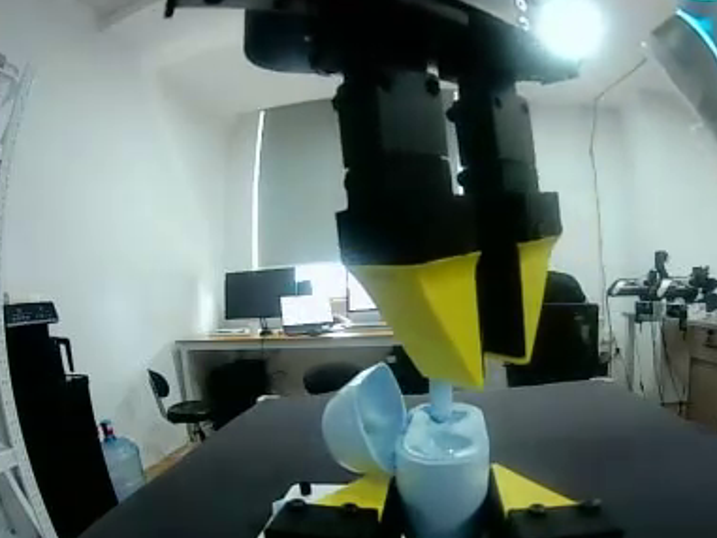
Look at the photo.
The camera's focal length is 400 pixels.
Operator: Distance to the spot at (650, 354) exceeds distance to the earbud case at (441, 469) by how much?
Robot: 1817 millimeters.
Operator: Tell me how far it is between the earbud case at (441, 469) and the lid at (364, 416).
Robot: 27 millimeters.
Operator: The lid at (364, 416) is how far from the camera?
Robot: 106 millimeters.
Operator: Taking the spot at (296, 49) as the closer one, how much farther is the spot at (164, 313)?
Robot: 2192 millimeters.
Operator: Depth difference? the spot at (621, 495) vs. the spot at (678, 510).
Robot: 51 millimeters.
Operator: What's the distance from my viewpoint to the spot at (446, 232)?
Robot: 80 millimeters.
